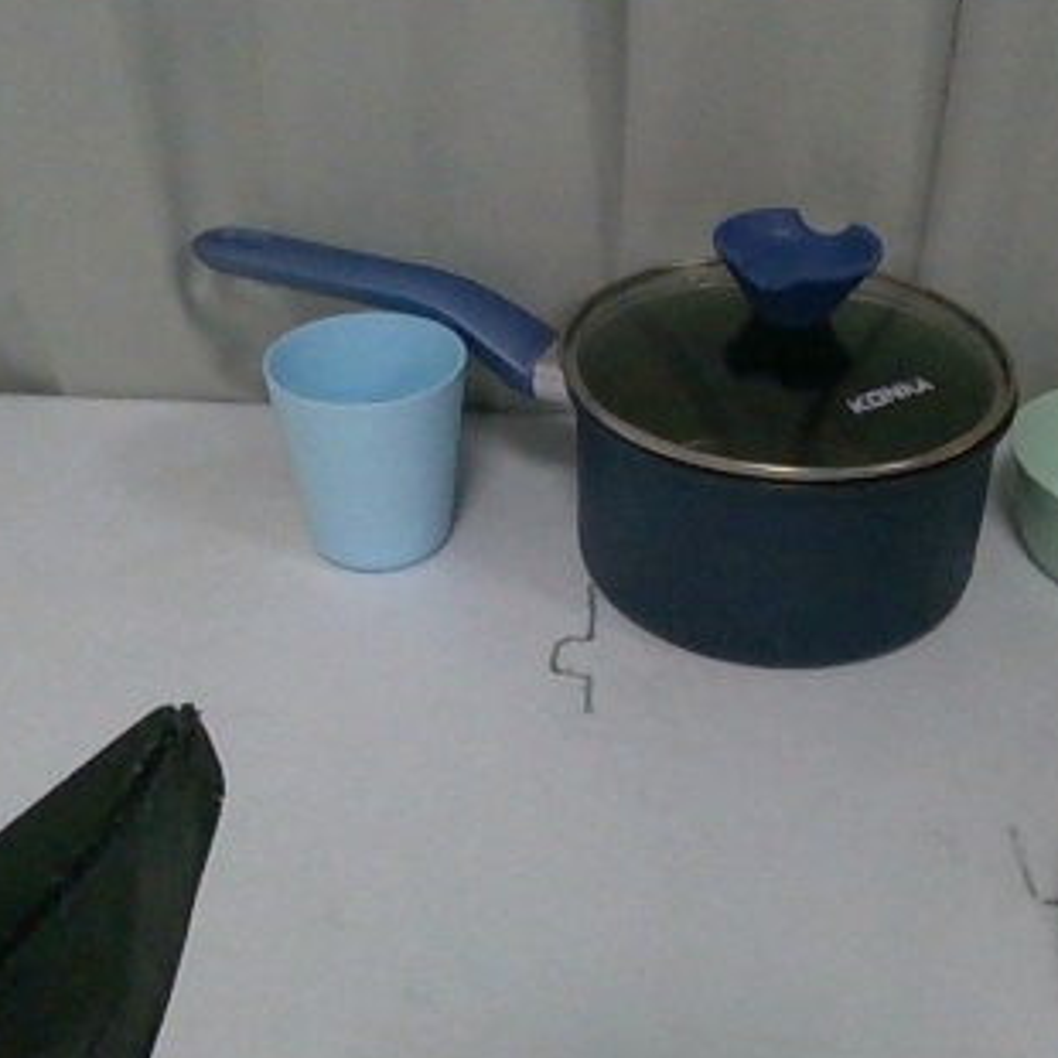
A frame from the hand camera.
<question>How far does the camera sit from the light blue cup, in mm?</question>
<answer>526</answer>
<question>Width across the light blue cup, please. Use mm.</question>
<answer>66</answer>
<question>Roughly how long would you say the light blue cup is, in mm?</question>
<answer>104</answer>
